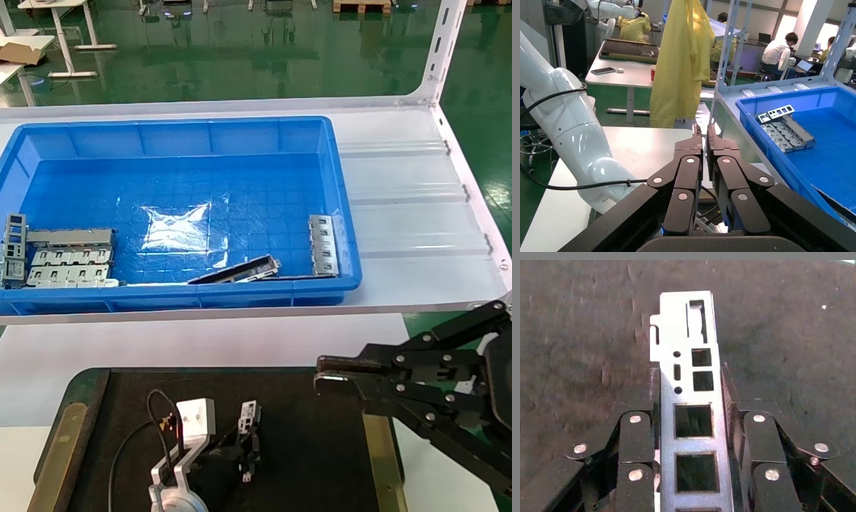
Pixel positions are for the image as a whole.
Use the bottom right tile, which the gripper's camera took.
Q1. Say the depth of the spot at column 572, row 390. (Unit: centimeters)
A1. It's 15.8 cm away.

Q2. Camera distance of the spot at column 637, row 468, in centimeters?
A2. It's 9.8 cm away.

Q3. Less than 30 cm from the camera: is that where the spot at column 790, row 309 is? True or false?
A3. true

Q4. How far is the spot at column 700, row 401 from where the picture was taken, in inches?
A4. Somewhere near 6.0 in.

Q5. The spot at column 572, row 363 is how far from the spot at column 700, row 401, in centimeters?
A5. Roughly 6.3 cm in a straight line.

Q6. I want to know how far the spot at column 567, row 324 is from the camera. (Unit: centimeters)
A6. Depth: 16.9 cm.

